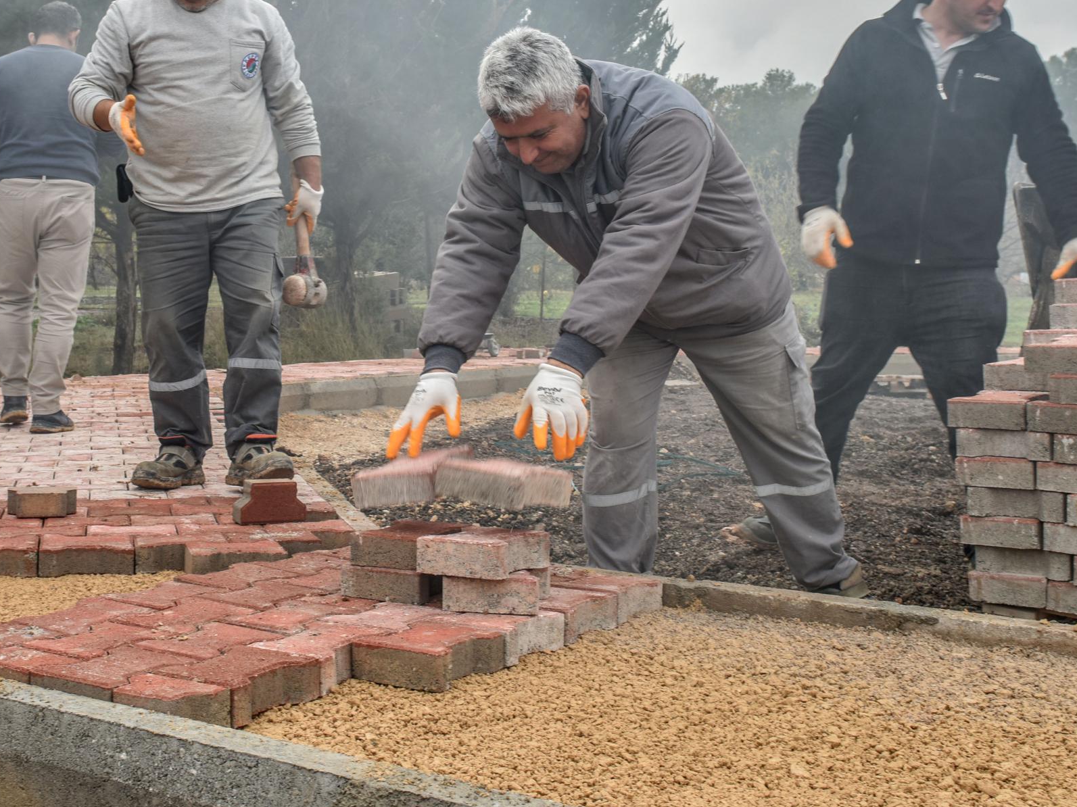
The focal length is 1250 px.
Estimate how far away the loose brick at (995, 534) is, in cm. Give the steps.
Edge pixels: (961, 530), (1040, 533)
Actual size ≈ 20.0 cm
Size in the image = √((1040 - 961)² + (533 - 530)²) = 79 px
Depth = focal length · actual size / size in the image = 1250 · 20.0 / 79 = 316.5 cm
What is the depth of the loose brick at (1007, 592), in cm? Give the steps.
Edge pixels: (968, 586), (1046, 593)
Actual size ≈ 20.0 cm
Size in the image = √((1046 - 968)² + (593 - 586)²) = 78 px
Depth = focal length · actual size / size in the image = 1250 · 20.0 / 78 = 320.5 cm
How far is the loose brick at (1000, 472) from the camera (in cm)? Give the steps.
Edge pixels: (955, 470), (1034, 474)
Actual size ≈ 20.0 cm
Size in the image = √((1034 - 955)² + (474 - 470)²) = 79 px
Depth = focal length · actual size / size in the image = 1250 · 20.0 / 79 = 316.5 cm
